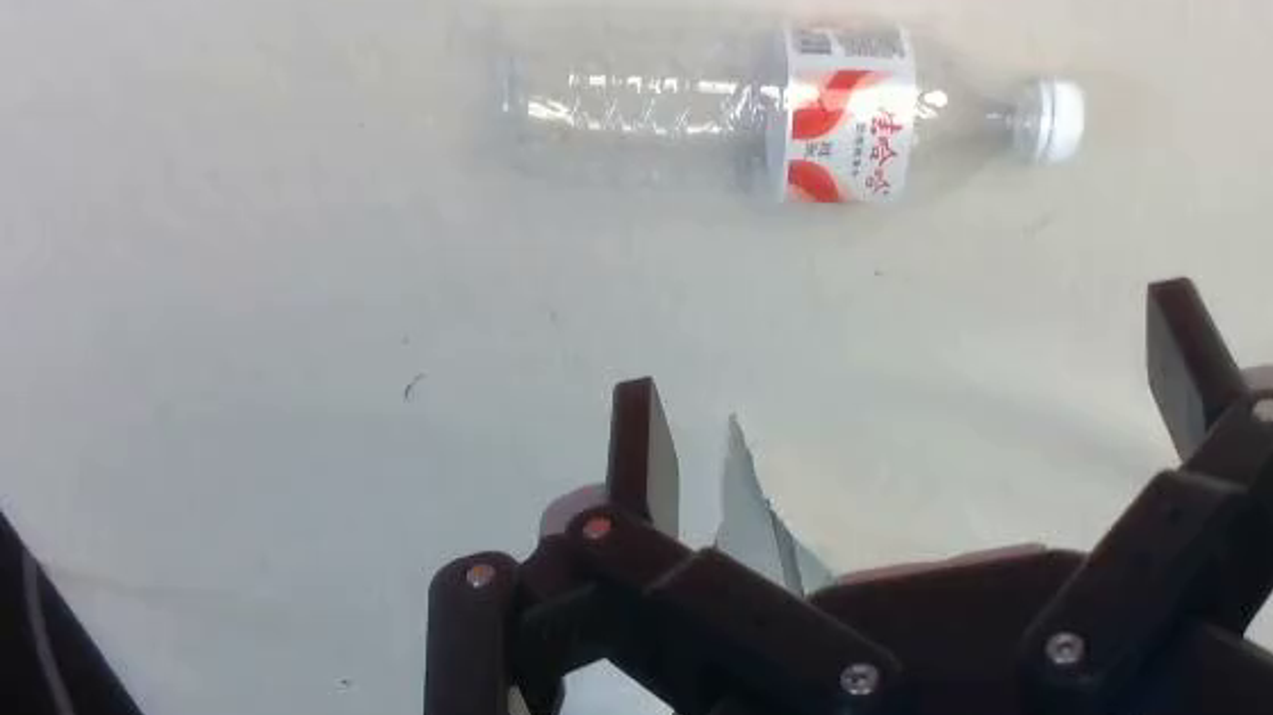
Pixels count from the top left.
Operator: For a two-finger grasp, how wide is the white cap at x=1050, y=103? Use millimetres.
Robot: Probably around 26mm.
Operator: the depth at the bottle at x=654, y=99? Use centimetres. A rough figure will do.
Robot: 57cm.
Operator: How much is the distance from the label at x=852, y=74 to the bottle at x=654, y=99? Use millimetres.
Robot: Best guess: 95mm.
